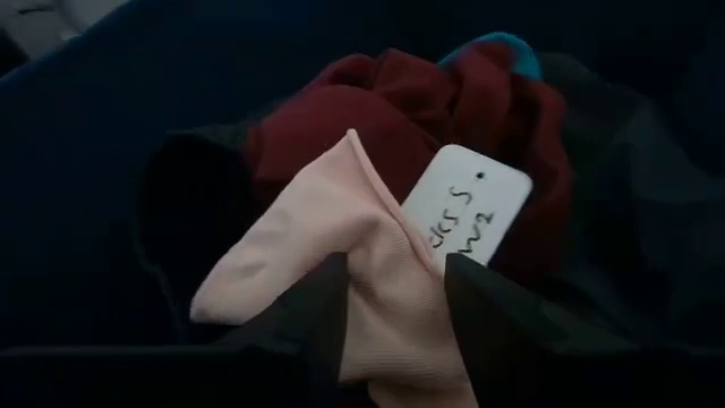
1. Which one is more in the foreground, the point at (500, 277) or the point at (307, 217)?
The point at (500, 277)
2. Distance of the pink garment near (376, 271) from the lens?
~10.9 centimetres
3. In three-dimensional space, how far apart are the point at (449, 203) and the pink garment near (376, 271)?
~3.6 centimetres
4. I'd like to know the distance between the point at (307, 217) and the point at (668, 25).
~28.1 centimetres
5. Find the distance between the point at (331, 262) and the camera.
~9.7 centimetres
6. Work out which of the point at (449, 203) and the point at (440, 31) is closer to the camera.
The point at (449, 203)
7. What's the camera's distance to the point at (244, 330)?
~6.3 centimetres
8. Between the point at (440, 31) and the point at (331, 262), how far is it?
~28.3 centimetres
